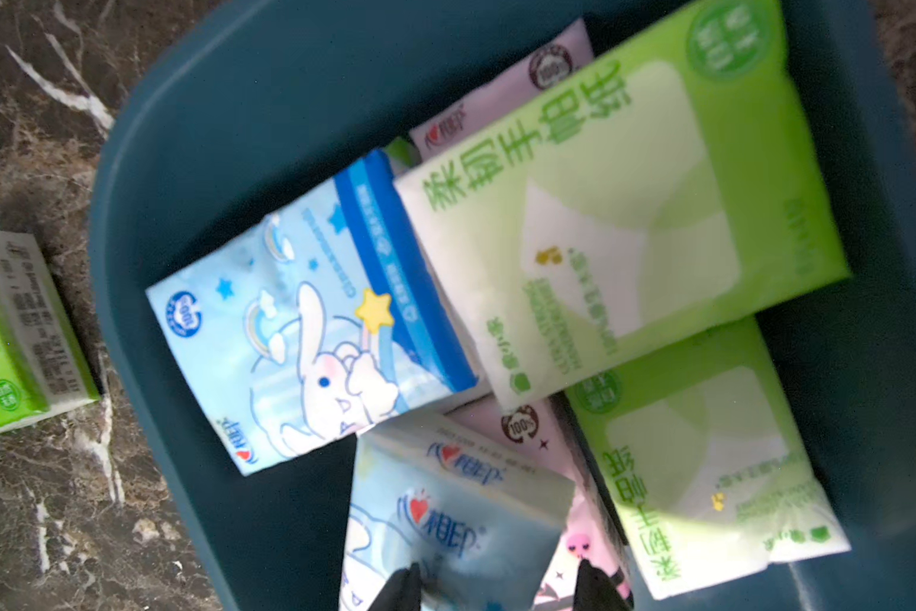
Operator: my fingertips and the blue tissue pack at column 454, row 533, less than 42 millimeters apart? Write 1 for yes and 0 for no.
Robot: 1
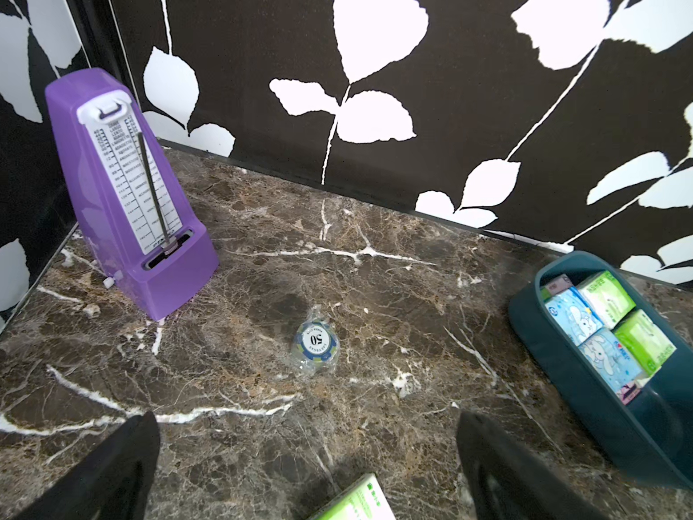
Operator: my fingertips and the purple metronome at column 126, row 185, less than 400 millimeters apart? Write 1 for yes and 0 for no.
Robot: 1
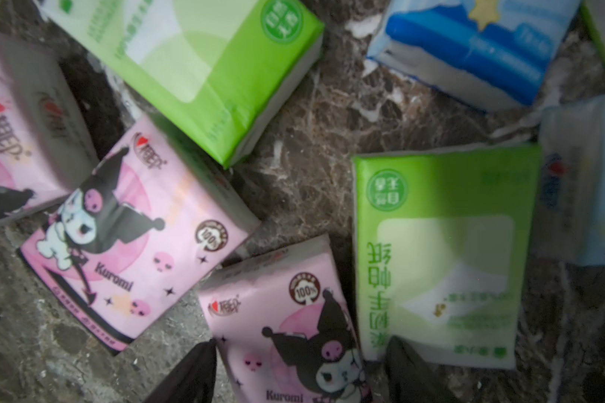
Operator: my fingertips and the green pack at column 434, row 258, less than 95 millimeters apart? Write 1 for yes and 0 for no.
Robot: 1
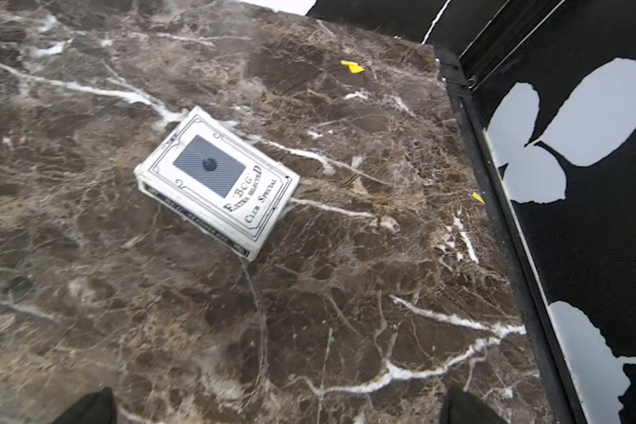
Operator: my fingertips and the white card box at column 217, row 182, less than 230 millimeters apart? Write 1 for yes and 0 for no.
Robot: 1
